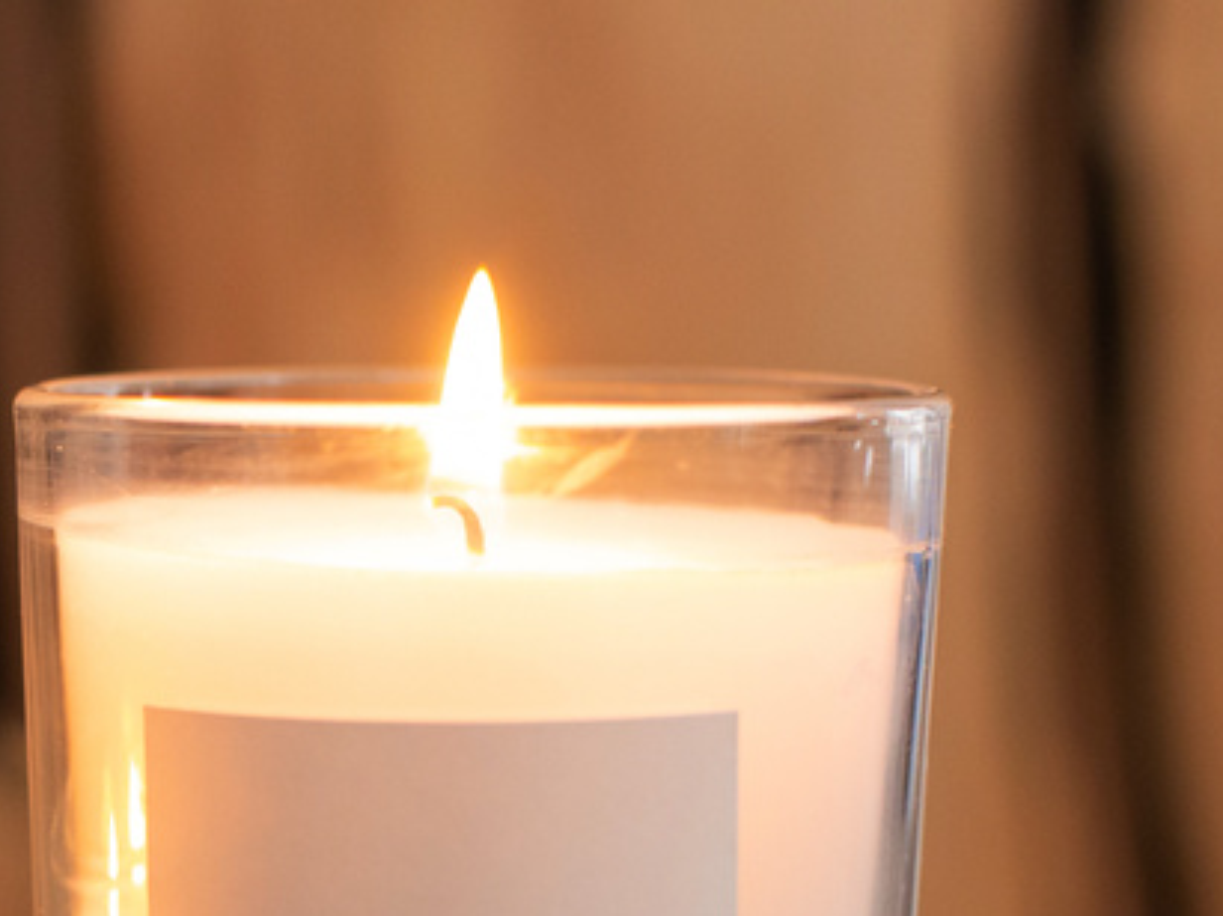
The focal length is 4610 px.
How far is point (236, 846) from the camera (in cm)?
38.8
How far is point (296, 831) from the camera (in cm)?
38.5
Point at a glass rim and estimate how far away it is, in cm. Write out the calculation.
Position in the image: (522, 402)
Opposite edges: (16, 402), (947, 402)
Apparent span = 947 - 16 = 931 px
Actual span ≈ 8.5 cm
Distance = focal length × actual span / apparent span = 4610 × 8.5 / 931 = 42.1 cm
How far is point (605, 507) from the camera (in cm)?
38.8
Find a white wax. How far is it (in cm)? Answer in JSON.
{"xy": [492, 664], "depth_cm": 37.9}
